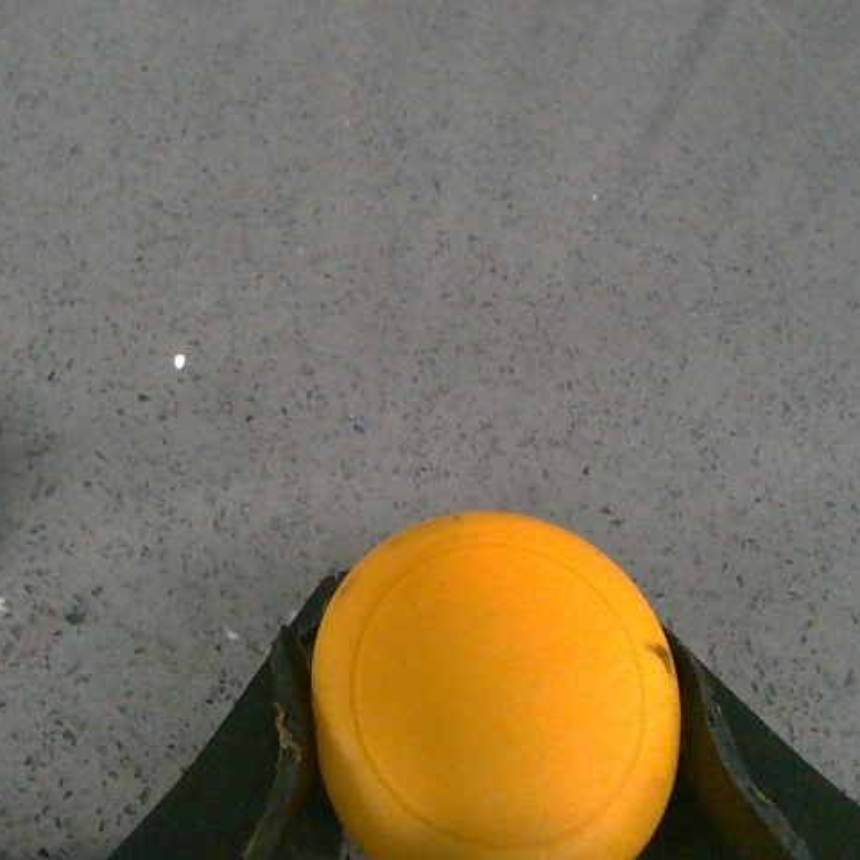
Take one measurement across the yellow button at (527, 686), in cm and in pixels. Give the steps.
Real span ≈ 3.7 cm
Edges: (312, 686), (678, 686)
Span in the image = 678 − 312 = 366 px
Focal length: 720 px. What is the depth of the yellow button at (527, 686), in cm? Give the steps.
Depth = focal length × real span ÷ span in the image = 720 × 3.7 ÷ 366 = 7.3 cm
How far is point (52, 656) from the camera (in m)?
0.16
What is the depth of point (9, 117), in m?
0.27
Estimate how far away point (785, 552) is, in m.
0.21
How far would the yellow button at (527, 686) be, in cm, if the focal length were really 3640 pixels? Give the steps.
Depth = focal length × real span ÷ span in the image = 3640 × 3.7 ÷ 366 = 36.8 cm
